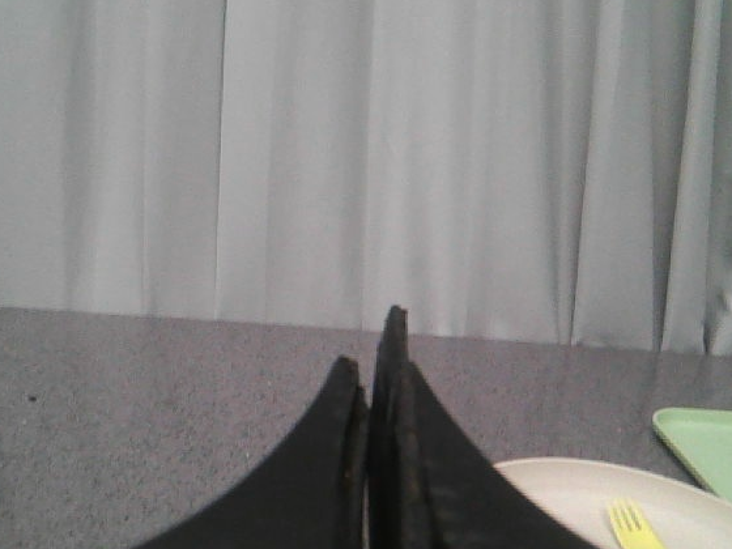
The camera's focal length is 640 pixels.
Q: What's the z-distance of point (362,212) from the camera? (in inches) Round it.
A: around 31in
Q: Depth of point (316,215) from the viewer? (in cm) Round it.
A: around 79cm
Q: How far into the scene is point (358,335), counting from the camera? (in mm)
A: around 792mm
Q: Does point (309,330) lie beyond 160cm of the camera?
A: no
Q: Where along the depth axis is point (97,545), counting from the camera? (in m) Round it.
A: around 0.39m
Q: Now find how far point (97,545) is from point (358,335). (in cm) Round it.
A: around 44cm
